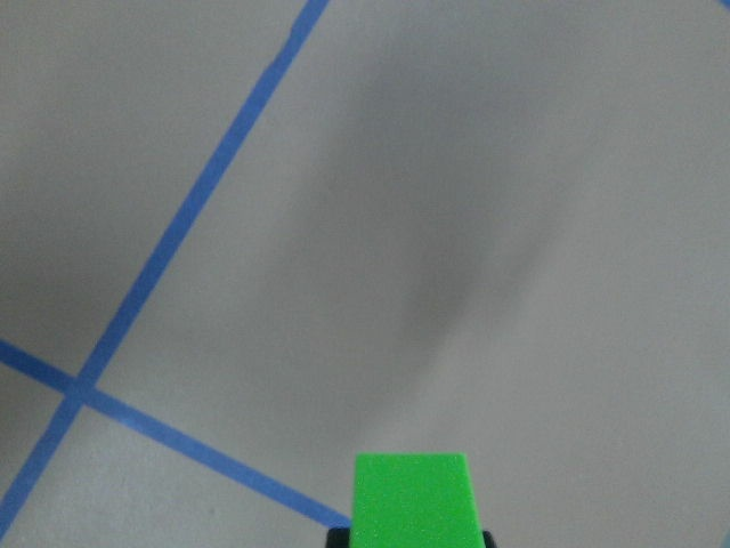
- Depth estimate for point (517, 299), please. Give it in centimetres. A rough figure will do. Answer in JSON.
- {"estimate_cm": 32}
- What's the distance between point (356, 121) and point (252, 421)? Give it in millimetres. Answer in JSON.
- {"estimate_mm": 177}
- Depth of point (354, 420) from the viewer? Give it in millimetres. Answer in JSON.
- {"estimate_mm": 303}
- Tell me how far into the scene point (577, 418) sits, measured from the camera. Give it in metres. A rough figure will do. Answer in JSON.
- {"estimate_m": 0.33}
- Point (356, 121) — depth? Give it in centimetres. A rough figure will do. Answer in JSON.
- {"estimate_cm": 30}
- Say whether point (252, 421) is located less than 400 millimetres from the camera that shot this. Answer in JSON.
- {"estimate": true}
